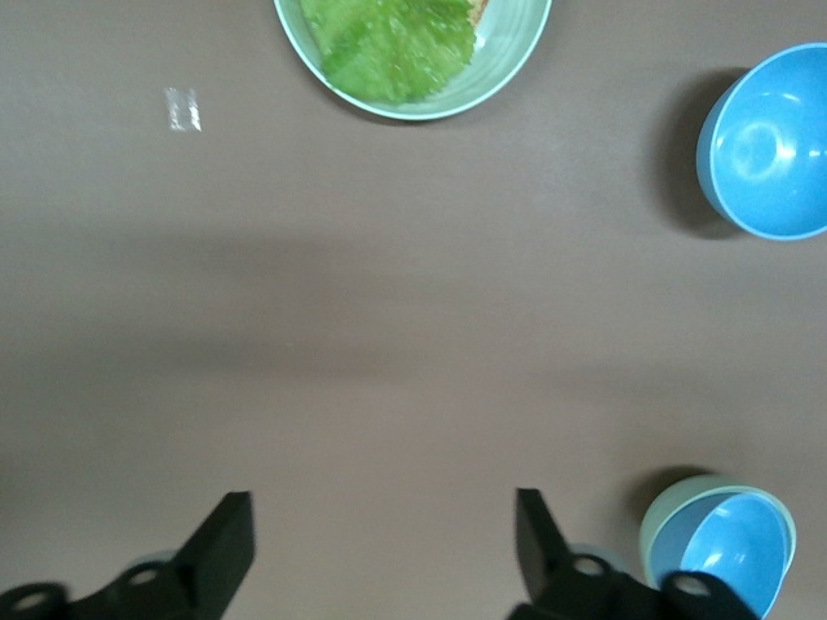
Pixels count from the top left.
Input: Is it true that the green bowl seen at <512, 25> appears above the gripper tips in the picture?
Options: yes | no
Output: yes
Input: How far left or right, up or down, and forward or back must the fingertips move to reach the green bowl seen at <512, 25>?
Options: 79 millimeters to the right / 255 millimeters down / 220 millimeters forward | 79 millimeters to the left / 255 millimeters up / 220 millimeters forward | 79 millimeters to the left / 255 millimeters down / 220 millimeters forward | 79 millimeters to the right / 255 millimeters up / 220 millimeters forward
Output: 79 millimeters to the right / 255 millimeters up / 220 millimeters forward
